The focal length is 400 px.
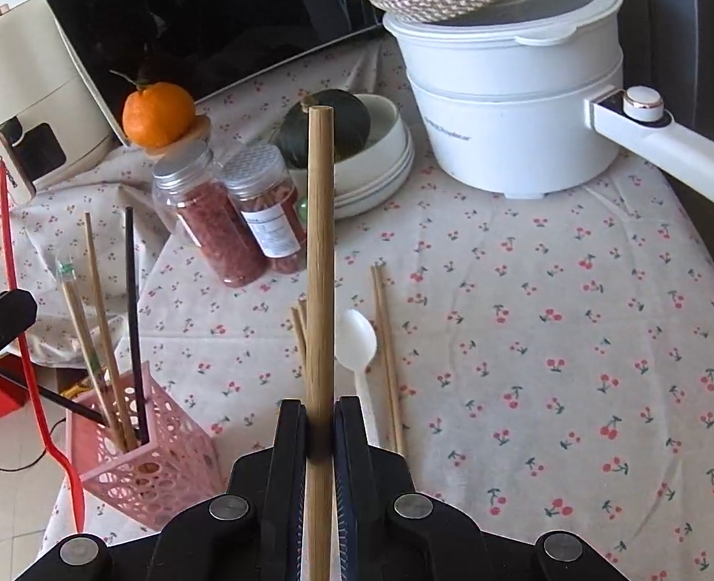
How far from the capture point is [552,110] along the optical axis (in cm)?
36.8

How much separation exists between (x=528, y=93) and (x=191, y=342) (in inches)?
15.28

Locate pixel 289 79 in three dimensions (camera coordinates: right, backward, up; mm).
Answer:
(-92, -635, 300)

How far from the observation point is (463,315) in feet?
1.278

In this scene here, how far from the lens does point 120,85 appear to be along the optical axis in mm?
524

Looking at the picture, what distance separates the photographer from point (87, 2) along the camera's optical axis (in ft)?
1.438

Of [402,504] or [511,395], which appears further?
[511,395]

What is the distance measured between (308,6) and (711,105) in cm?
52.3

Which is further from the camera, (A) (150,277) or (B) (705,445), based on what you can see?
(A) (150,277)

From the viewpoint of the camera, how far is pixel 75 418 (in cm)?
29.7

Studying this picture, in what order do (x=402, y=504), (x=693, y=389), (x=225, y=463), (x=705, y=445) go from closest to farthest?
(x=402, y=504) → (x=705, y=445) → (x=693, y=389) → (x=225, y=463)

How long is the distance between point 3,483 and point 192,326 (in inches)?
30.74

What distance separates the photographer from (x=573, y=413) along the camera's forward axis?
0.303 metres

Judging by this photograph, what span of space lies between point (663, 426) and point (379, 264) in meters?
0.290

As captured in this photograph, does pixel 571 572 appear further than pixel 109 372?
No

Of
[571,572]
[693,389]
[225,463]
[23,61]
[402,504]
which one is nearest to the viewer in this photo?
[571,572]

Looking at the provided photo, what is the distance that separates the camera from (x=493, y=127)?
0.398m

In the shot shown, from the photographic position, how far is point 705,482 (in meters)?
0.231

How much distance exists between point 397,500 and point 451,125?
0.404 m

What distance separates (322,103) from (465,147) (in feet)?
0.520

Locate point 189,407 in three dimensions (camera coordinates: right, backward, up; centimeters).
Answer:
(-14.8, -40.3, -10.6)

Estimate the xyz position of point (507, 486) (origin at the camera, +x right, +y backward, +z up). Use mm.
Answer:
(99, -284, -126)

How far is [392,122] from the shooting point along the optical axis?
487 mm
